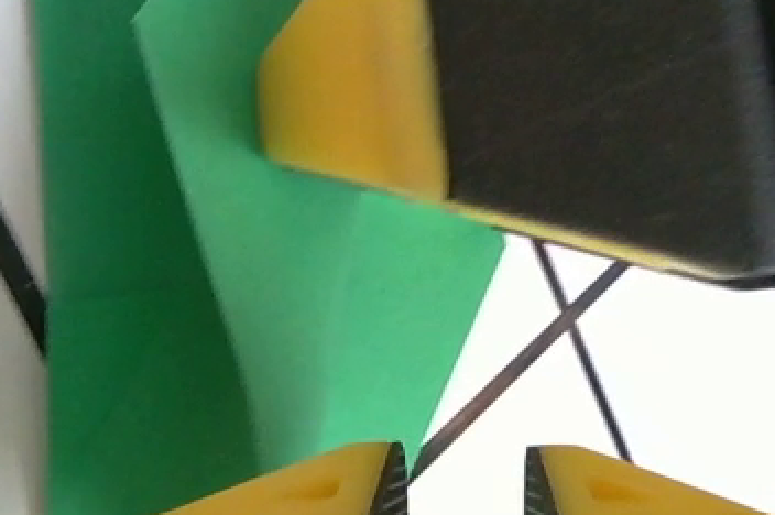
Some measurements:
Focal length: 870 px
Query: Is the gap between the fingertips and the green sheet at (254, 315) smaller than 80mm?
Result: Yes.
